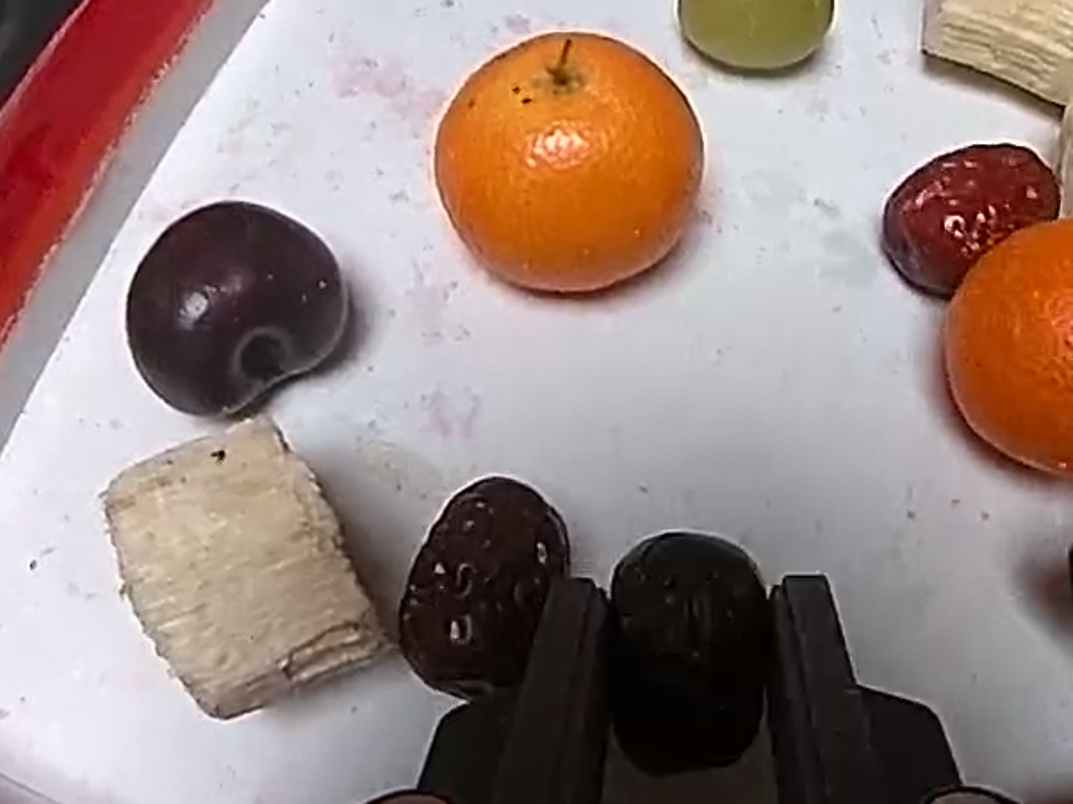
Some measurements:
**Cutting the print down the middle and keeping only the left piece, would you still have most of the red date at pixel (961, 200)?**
no

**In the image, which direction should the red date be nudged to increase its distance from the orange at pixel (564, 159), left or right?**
right

